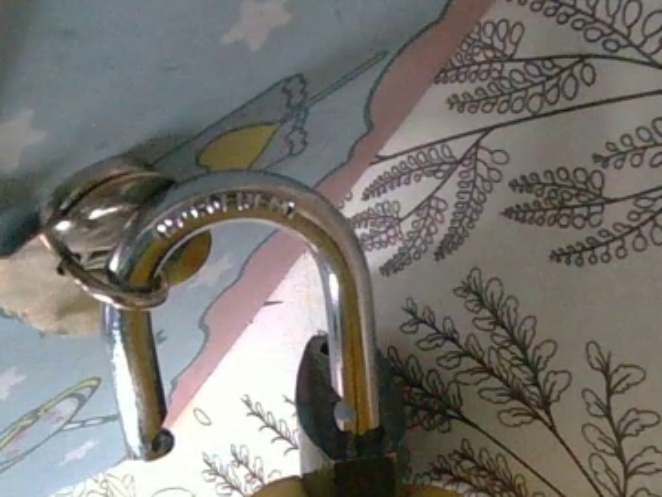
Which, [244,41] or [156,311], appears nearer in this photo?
[244,41]

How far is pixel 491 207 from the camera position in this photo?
0.090m

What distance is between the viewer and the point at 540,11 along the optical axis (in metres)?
0.082

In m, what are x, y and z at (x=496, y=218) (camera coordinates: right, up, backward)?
(0.021, 0.004, -0.090)

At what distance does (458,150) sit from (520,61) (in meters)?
0.014

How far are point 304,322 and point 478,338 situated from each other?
3.1 centimetres

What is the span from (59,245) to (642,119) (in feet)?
0.208

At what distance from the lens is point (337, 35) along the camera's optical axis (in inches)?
2.97

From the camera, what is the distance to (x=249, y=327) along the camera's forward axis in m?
0.123

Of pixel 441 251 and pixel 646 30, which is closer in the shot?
pixel 646 30

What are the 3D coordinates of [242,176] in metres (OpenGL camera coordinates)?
(-0.009, 0.007, -0.073)

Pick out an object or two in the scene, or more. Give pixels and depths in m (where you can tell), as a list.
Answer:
- hasp ring (101,229)
- padlock (341,399): 0.083 m

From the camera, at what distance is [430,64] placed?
89 mm

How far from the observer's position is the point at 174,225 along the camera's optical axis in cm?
7.3

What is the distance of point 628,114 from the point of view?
78mm

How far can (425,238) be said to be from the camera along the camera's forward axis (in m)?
0.097

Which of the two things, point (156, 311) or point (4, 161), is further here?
point (156, 311)
